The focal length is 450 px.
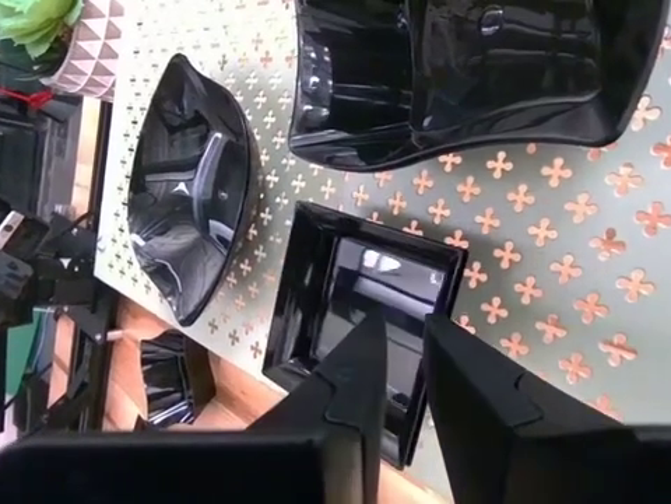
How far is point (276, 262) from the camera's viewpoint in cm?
18.7

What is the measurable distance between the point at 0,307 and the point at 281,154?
0.320 m

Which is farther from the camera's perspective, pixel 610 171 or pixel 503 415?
pixel 610 171

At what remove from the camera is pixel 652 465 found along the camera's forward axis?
0.033 m

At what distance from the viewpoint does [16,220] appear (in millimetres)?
393

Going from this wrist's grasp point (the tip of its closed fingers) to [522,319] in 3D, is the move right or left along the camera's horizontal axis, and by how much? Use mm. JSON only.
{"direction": "right", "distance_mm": 33}

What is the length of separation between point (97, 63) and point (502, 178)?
1.232 feet

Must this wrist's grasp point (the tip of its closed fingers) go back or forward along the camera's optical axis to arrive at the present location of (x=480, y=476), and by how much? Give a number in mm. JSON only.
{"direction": "back", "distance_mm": 41}

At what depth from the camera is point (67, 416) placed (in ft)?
1.910

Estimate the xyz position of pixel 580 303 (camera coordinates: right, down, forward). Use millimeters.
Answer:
(62, 13, 110)

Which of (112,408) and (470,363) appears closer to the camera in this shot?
(470,363)

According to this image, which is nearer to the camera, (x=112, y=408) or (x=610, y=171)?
(x=610, y=171)

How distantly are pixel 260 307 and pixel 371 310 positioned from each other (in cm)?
6.6

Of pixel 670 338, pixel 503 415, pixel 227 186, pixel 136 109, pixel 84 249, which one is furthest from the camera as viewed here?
pixel 84 249

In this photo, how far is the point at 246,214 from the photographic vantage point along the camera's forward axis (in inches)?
6.85

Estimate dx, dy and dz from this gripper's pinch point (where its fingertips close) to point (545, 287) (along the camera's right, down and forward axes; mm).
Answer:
(38, -9, 7)

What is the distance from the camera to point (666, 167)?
9.8 centimetres

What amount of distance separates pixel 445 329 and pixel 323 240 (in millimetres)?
68

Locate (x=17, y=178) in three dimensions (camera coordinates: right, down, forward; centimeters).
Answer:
(-231.6, -53.5, 341.4)

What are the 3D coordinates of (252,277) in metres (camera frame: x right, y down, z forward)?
(-0.035, 0.011, 0.196)

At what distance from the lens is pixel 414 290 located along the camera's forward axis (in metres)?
0.133

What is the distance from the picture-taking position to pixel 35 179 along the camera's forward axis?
347.4 cm

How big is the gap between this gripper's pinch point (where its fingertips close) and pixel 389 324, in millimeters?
29

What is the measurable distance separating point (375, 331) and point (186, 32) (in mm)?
206

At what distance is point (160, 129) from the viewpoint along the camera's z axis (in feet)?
0.637

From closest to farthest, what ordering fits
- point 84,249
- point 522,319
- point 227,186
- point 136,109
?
1. point 522,319
2. point 227,186
3. point 136,109
4. point 84,249

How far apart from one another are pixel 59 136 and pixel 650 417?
3882 millimetres
